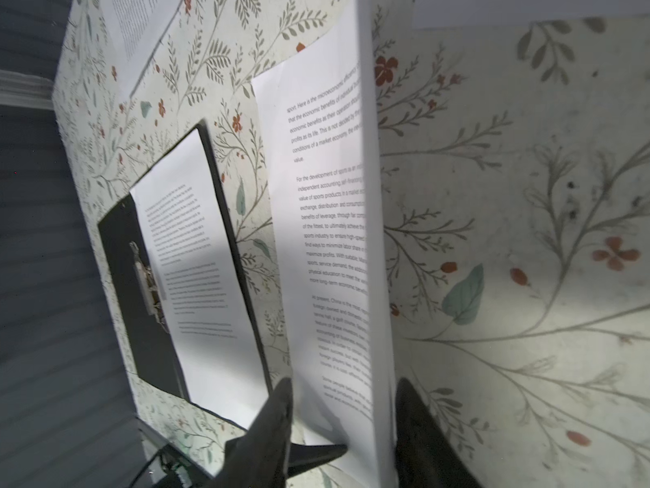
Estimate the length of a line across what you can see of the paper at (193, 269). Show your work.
Real size ≈ 30.0 cm
Opposite edges: (163, 157), (235, 422)
Size in pixels = √((235 − 163)² + (422 − 157)²) = 275 px
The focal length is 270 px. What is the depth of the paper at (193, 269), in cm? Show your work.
Distance = focal length × real size ÷ size in pixels = 270 × 30.0 ÷ 275 = 29.5 cm
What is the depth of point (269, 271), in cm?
23.7
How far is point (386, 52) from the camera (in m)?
0.142
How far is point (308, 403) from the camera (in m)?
0.232
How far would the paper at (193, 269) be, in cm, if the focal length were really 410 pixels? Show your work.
Distance = focal length × real size ÷ size in pixels = 410 × 30.0 ÷ 275 = 44.7 cm
